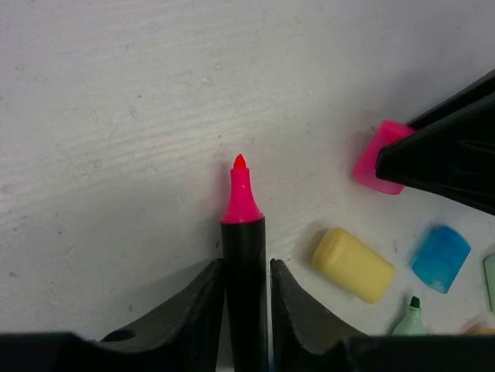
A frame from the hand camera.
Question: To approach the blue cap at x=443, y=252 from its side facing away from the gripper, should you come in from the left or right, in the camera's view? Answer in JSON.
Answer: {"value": "right"}

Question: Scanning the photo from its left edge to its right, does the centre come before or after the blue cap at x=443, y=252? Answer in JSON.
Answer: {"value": "before"}

